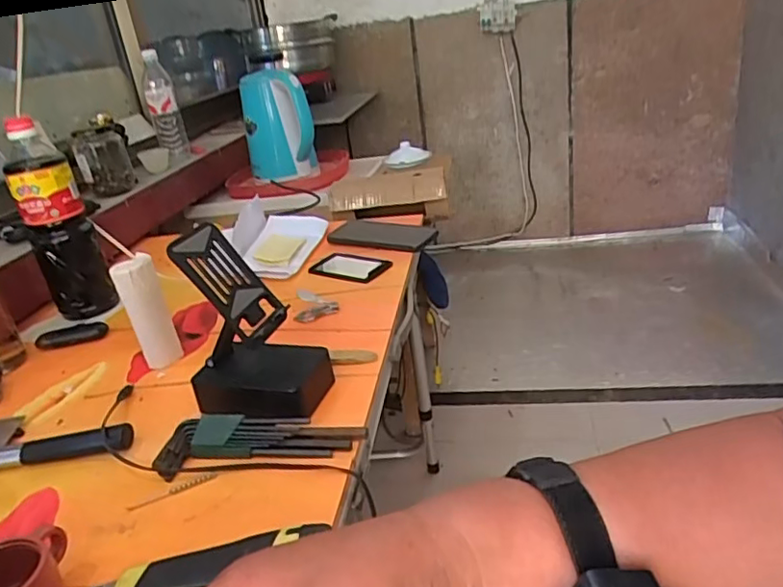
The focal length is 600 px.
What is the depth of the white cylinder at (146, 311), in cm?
66.8
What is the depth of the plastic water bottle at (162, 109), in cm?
127.2
